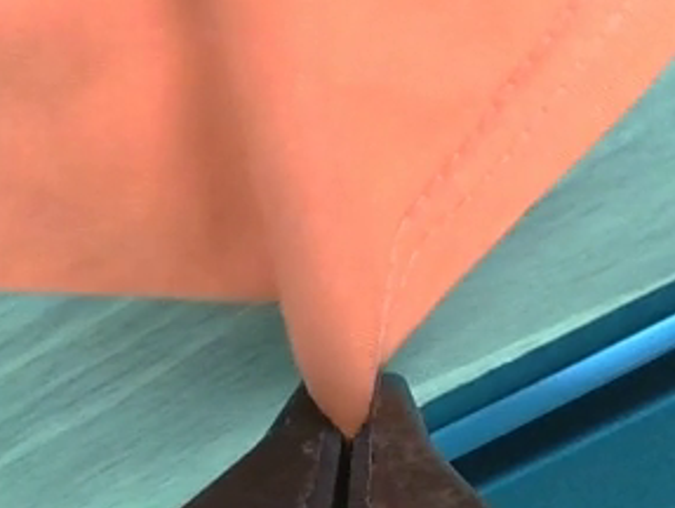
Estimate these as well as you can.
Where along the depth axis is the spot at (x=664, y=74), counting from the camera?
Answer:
The spot at (x=664, y=74) has a depth from the camera of 12.5 cm.
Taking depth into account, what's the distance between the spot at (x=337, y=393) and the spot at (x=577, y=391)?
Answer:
The Euclidean distance from the spot at (x=337, y=393) to the spot at (x=577, y=391) measures 6.3 cm.
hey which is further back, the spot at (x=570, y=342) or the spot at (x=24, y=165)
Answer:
Of the spot at (x=570, y=342) and the spot at (x=24, y=165), the one sitting further away is the spot at (x=570, y=342).
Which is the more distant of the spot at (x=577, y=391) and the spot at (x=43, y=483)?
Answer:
Of the two, the spot at (x=577, y=391) and the spot at (x=43, y=483), the farther is the spot at (x=577, y=391).
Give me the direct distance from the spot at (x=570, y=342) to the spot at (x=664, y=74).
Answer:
Taking depth into account, the spot at (x=570, y=342) and the spot at (x=664, y=74) are 5.5 cm apart.
